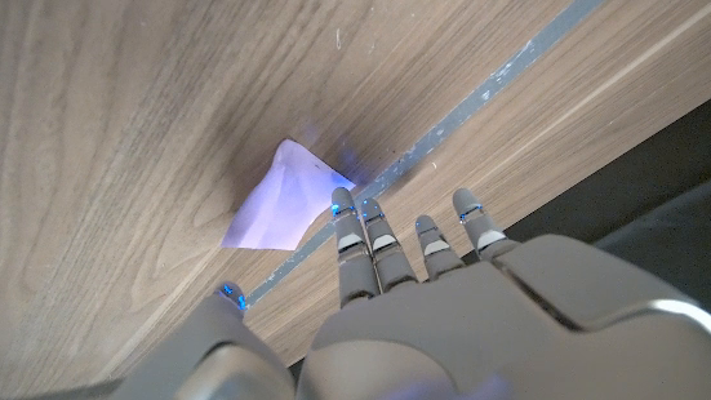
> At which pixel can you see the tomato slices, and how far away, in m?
not in the image
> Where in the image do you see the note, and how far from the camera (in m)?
<279, 201>, 0.208 metres
